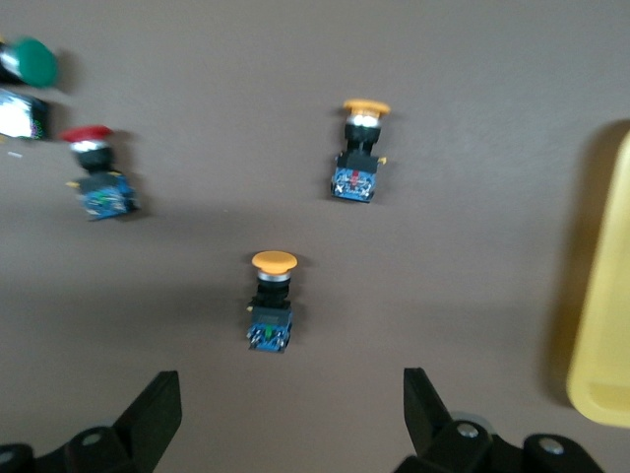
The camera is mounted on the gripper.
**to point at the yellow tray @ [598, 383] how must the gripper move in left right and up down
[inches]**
10.7 to the right, 3.8 down

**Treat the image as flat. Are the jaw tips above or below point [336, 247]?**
Below.

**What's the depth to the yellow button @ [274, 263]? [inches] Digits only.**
12.7

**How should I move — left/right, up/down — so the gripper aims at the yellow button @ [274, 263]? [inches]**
0.9 to the left, 0.8 up

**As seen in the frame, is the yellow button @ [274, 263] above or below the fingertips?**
Above.

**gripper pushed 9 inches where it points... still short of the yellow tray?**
No.

